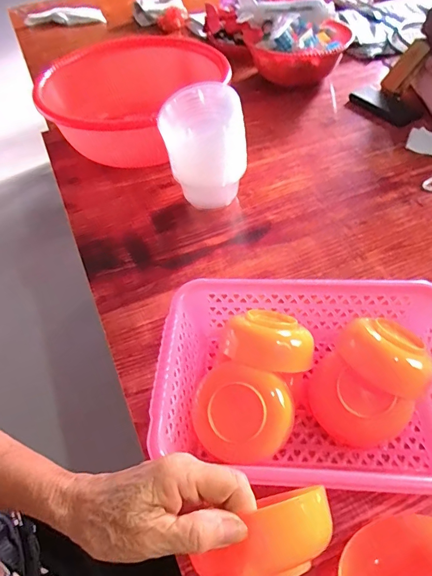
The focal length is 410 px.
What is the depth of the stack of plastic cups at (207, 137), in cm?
64.0
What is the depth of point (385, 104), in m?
0.81
